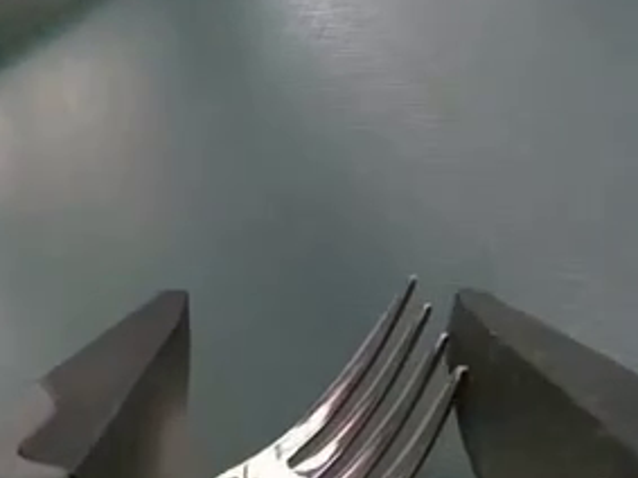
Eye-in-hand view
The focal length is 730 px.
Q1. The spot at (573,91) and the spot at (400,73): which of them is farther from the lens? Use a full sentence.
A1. Between the spot at (400,73) and the spot at (573,91), the one that lies farther from the camera is the spot at (400,73).

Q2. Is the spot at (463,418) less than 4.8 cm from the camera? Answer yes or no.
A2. no

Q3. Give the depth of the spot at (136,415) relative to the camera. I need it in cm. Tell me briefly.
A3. The spot at (136,415) sits 7.2 cm from the camera.

